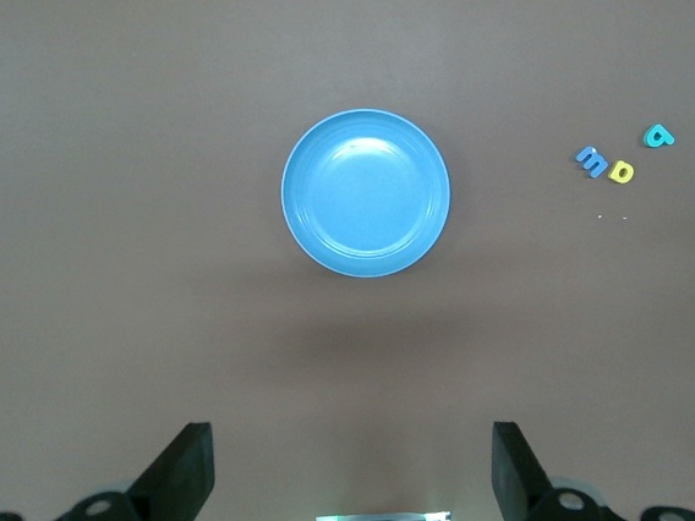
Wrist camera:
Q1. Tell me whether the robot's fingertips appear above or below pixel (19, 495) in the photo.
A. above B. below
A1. A.

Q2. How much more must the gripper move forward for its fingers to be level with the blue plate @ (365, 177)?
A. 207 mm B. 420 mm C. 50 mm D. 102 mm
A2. B.

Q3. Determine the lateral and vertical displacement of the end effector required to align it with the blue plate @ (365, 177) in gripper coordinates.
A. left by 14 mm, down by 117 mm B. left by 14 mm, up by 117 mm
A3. B.

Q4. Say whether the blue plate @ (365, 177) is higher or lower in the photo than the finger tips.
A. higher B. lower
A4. A.

